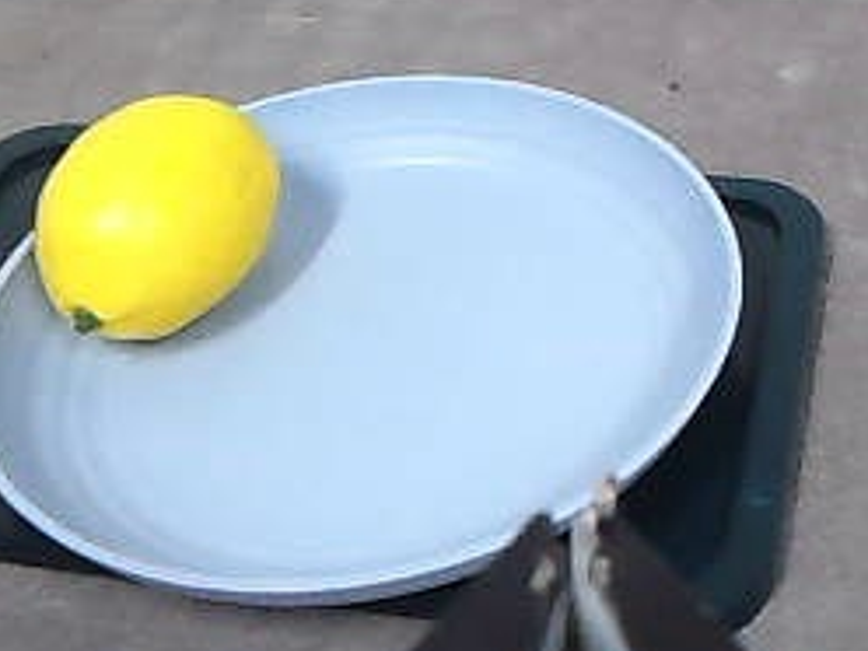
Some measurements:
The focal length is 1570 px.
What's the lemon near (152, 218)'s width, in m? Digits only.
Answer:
0.071
